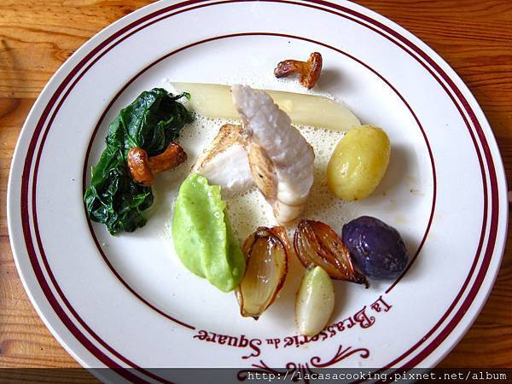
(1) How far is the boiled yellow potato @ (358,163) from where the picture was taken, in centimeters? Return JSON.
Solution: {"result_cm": 46.8}
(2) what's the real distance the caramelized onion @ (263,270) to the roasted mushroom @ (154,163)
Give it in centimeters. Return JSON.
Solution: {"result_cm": 9.9}
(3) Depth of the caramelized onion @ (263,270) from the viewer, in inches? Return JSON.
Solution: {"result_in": 17.6}
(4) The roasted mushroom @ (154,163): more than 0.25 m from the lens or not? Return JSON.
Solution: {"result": true}
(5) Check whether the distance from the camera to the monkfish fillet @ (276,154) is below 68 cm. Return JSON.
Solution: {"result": true}
